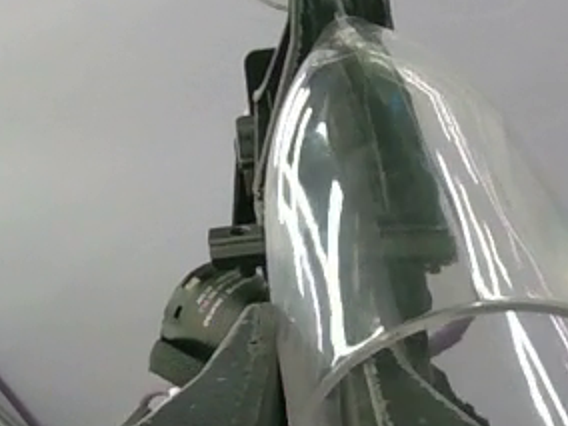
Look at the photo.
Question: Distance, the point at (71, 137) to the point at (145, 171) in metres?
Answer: 0.081 meters

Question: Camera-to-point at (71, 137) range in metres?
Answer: 0.880 meters

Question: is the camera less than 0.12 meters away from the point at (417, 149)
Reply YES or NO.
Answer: NO

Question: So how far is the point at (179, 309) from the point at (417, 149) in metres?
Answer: 0.239 meters

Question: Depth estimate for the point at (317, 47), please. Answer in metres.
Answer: 0.220 meters

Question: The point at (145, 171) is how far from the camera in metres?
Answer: 0.882 meters

